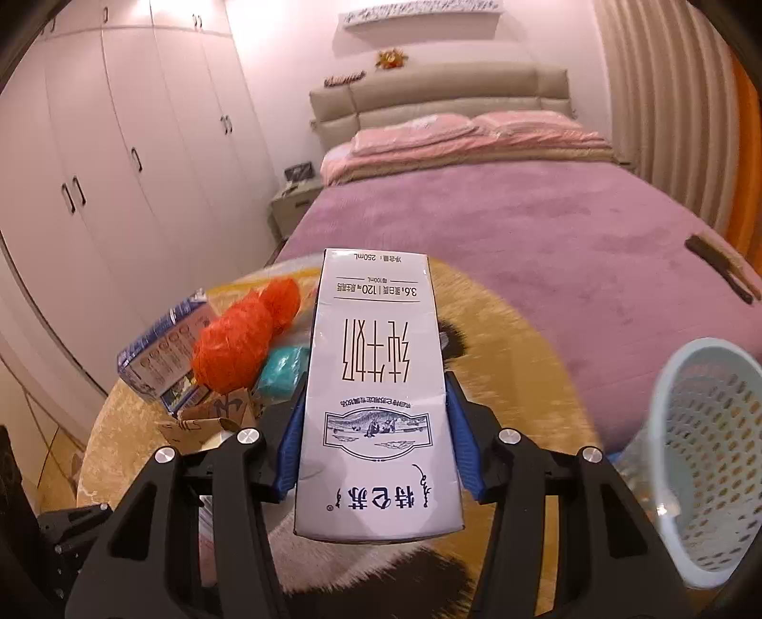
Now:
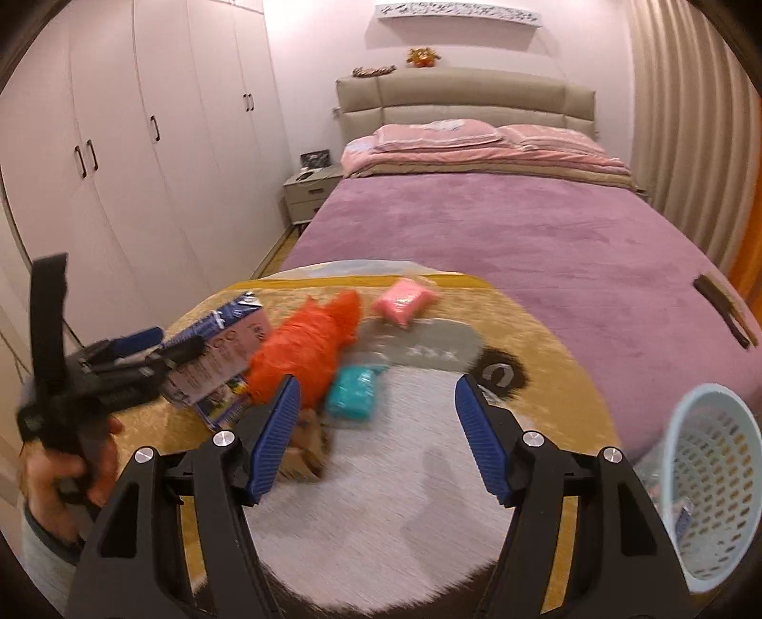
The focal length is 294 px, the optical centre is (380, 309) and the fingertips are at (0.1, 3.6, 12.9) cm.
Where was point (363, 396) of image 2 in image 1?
[288, 373]
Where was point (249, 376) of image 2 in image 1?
[194, 362]
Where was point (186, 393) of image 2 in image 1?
[152, 386]
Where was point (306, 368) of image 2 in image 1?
[236, 349]
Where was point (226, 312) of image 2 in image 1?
[178, 309]
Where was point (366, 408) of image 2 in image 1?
[290, 383]
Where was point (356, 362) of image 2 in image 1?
[288, 343]
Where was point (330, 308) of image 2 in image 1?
[264, 295]
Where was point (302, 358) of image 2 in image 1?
[232, 340]
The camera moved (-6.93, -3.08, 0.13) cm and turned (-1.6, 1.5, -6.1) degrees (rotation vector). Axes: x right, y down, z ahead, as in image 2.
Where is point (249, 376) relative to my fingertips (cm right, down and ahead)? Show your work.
Same point in image 1: (194, 362)
Lens distortion: too large to triangulate
Estimated depth: about 20.9 cm
Right of the camera: about -10.3 cm
Down from the camera: about 5.3 cm
Offset = (right, down, depth) - fingertips = (-10.3, 5.3, 20.9) - (0.1, 3.6, 12.9) = (-10.4, 1.7, 8.0) cm
Would the fingertips close on that exact spot? no
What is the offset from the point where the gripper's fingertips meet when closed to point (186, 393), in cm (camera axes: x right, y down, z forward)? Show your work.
Same point in image 1: (152, 386)
Lens distortion: too large to triangulate
Estimated depth: about 22.4 cm
Right of the camera: about -18.3 cm
Down from the camera: about 7.9 cm
Offset = (right, down, depth) - fingertips = (-18.3, 7.9, 22.4) - (0.1, 3.6, 12.9) = (-18.4, 4.3, 9.5) cm
Would the fingertips close on that exact spot? no
